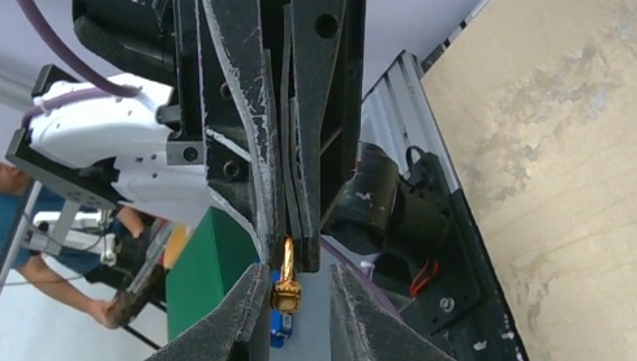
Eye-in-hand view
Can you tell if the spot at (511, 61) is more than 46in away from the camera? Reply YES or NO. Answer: NO
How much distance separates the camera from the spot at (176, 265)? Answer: around 96.7cm
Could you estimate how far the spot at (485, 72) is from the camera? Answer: around 61.8cm
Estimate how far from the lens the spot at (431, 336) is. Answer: around 52.4cm
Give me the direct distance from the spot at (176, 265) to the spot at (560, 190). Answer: around 68.0cm
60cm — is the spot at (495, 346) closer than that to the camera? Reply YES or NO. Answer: YES
